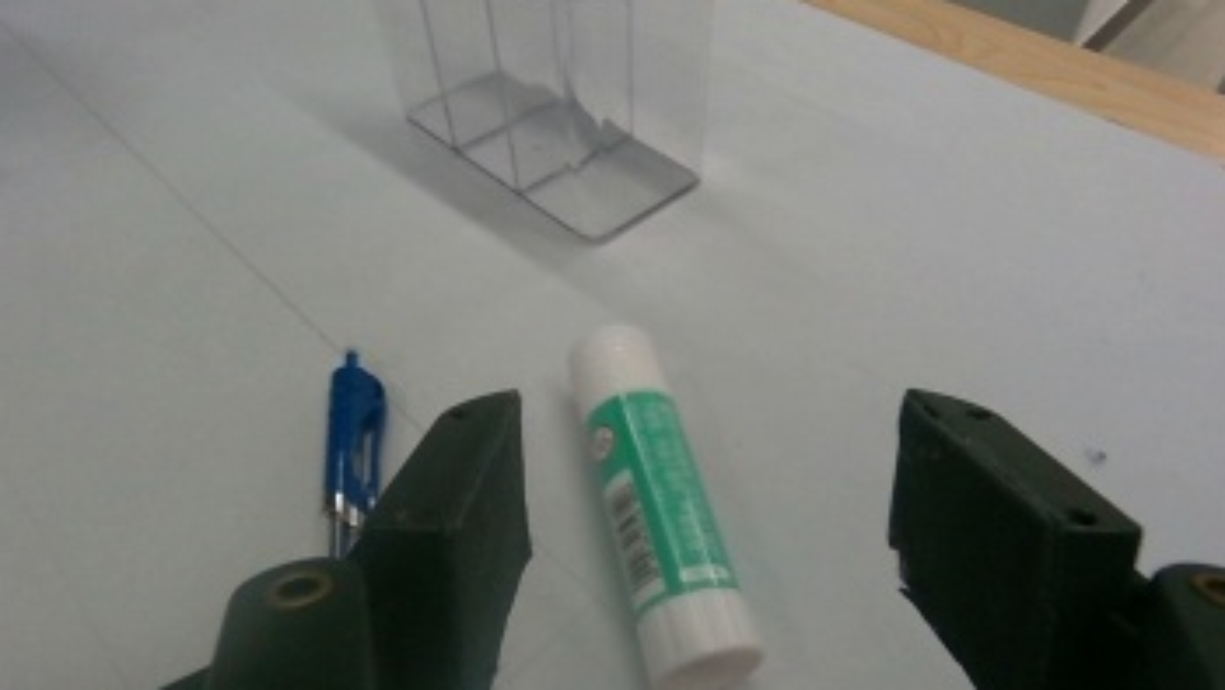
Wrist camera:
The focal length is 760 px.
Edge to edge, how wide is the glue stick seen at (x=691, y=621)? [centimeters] around 2.3 centimeters
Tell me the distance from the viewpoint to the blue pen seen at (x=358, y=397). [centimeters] around 21.9 centimeters
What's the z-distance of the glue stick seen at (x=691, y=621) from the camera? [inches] around 6.3 inches
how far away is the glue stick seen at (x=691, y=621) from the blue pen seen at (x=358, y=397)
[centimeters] around 11.9 centimeters
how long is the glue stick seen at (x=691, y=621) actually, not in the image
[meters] around 0.096 meters
